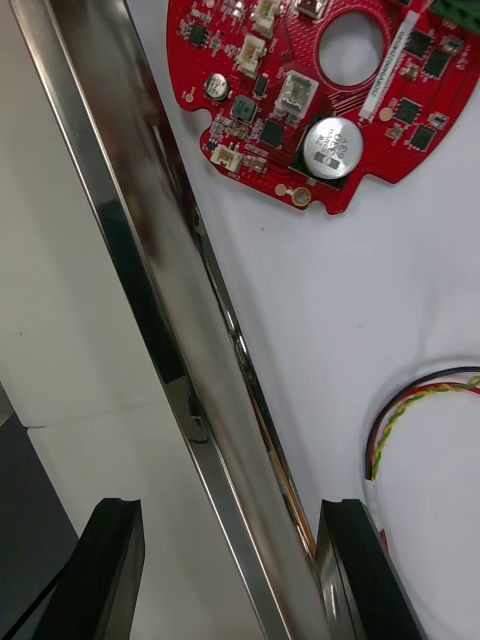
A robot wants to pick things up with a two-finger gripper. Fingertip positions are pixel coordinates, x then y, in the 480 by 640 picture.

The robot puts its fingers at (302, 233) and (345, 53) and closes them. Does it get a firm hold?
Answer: Yes

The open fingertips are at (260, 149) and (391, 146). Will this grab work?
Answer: Yes

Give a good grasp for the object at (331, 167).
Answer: [[304, 83], [343, 212]]

